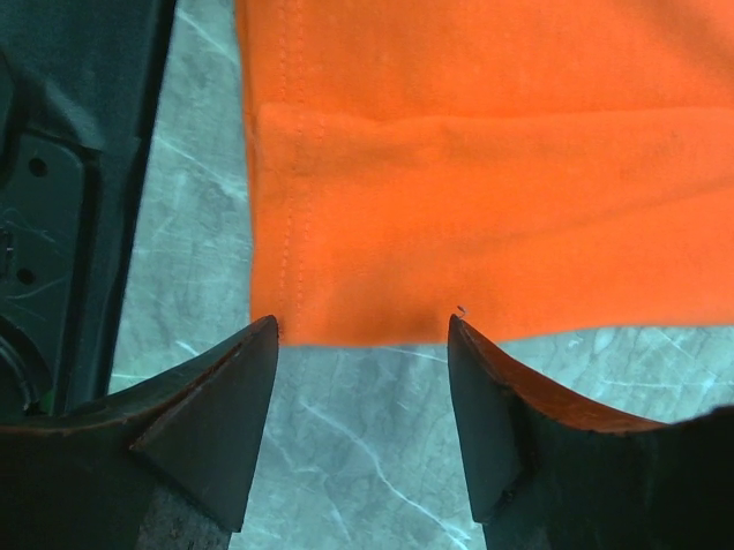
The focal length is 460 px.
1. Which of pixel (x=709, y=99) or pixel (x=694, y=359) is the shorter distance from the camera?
pixel (x=709, y=99)
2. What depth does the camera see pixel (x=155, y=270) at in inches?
6.8
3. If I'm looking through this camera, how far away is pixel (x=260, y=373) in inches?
5.1
